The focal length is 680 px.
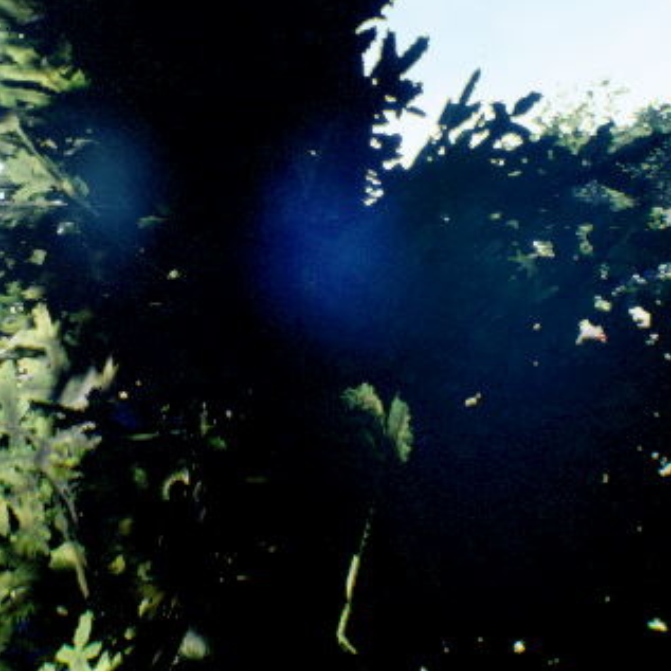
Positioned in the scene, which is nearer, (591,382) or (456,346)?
(591,382)

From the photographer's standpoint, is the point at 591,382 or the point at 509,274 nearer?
the point at 591,382

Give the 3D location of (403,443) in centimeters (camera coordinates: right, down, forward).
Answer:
(23, 38, 275)

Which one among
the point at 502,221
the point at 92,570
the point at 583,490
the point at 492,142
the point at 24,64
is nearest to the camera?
the point at 24,64

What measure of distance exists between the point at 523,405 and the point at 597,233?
3.15 ft

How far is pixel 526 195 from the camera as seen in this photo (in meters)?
5.32

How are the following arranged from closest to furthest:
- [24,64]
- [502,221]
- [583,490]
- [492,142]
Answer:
[24,64]
[492,142]
[583,490]
[502,221]

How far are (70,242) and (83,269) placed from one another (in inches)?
9.5

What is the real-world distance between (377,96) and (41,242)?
2702 mm

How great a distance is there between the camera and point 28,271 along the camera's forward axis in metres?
4.45

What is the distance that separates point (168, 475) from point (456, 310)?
220 cm

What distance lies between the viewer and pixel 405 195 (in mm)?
4914

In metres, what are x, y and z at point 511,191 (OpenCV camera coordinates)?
(1.29, -1.12, 5.37)

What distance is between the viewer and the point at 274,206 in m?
4.15

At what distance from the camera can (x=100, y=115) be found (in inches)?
175

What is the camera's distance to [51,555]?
14.4 ft

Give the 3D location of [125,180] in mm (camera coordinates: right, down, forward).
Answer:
(-1612, -1186, 4931)

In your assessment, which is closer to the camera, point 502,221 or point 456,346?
point 456,346

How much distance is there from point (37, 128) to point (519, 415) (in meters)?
4.19

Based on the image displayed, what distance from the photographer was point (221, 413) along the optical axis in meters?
4.51

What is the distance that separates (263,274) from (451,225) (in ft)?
4.23

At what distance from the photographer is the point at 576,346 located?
364 centimetres

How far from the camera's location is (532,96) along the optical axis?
4.65 meters
